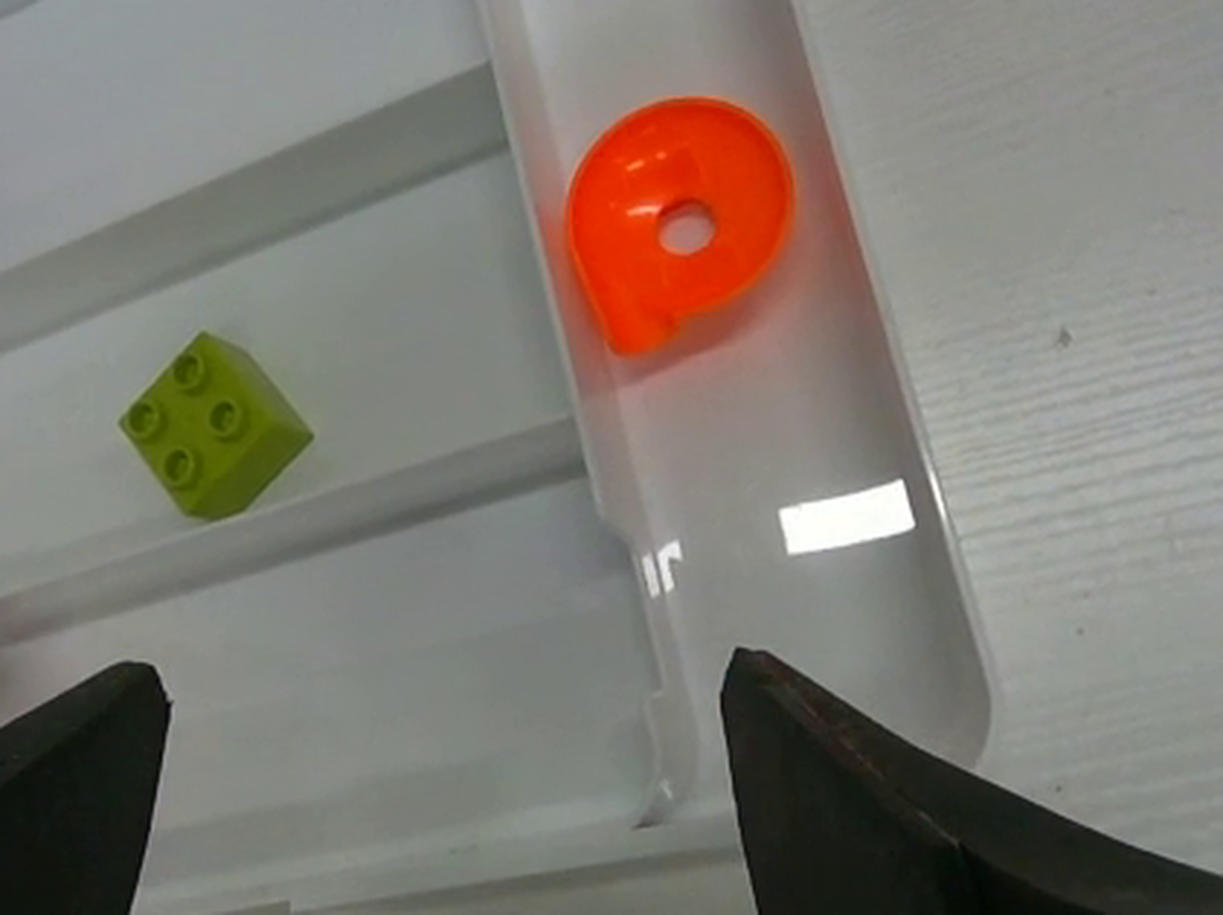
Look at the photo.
If objects in the photo were listed from top to bottom, which of the lime green brick at (216, 425) or the bright orange round lego at (672, 161) would come later?
Answer:
The lime green brick
If I exchange the positions of the bright orange round lego at (672, 161) and the lime green brick at (216, 425), which way does the lime green brick at (216, 425) travel in this photo, right or left?
Answer:
Right
To place a cup beside the bright orange round lego at (672, 161) on the side away from the lime green brick at (216, 425), should it go left or right of the bright orange round lego at (672, 161) in the image?
Answer:
Right
Would turning the camera to the right make the white tray at (190, 82) drift toward the edge of the frame?
Answer:
Yes
